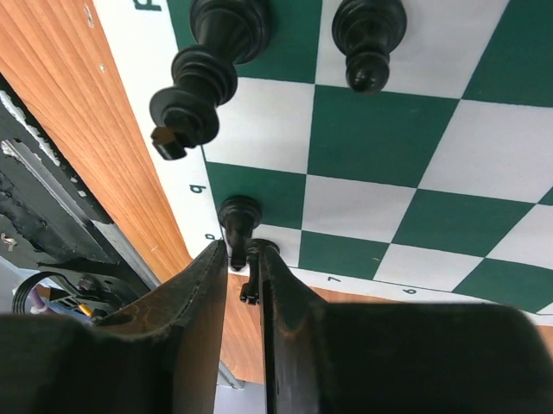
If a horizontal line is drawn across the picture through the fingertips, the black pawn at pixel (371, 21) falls above it.
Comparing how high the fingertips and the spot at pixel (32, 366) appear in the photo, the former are higher.
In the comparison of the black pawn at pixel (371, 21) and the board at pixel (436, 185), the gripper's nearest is the board.
